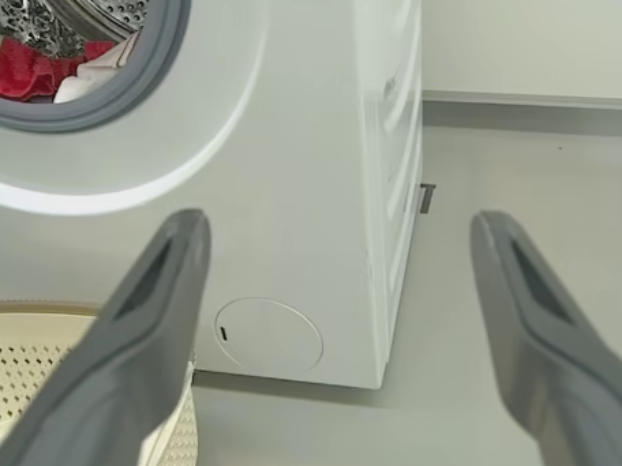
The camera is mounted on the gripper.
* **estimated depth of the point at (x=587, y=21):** 99 cm
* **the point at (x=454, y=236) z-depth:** 93 cm
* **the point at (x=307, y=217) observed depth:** 57 cm
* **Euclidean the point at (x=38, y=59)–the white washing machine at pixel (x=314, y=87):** 29 cm
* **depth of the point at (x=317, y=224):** 57 cm
